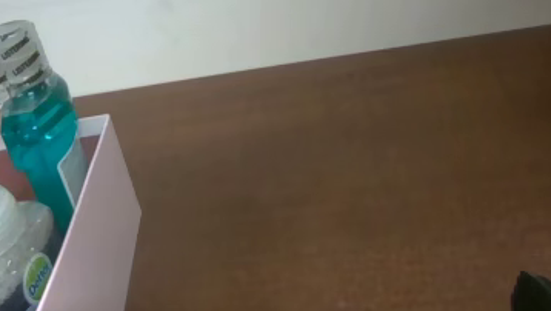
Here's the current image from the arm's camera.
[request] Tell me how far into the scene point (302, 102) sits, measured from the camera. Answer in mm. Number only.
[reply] 530
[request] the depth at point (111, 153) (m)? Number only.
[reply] 0.347
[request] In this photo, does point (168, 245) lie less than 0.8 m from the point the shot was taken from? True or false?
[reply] True.
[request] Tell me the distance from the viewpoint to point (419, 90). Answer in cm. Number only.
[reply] 52.3
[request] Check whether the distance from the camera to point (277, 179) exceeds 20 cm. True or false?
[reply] True.
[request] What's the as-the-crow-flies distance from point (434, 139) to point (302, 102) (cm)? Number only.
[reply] 14.5
